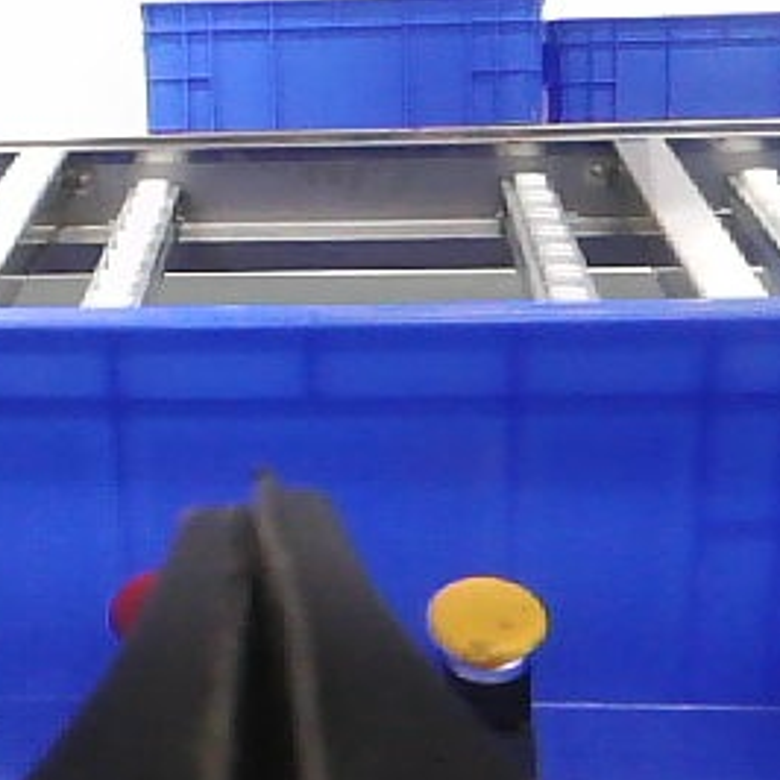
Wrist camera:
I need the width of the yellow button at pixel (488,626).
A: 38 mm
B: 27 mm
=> A
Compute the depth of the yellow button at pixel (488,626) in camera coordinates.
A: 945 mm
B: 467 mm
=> B
